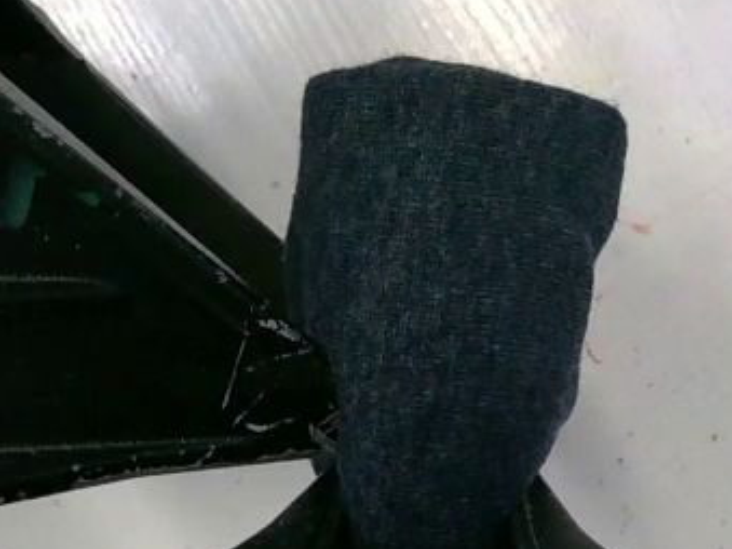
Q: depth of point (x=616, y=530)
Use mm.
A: 272 millimeters
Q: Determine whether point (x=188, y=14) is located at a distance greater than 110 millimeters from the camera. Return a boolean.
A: true
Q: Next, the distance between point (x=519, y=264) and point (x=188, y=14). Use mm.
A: 209 millimeters
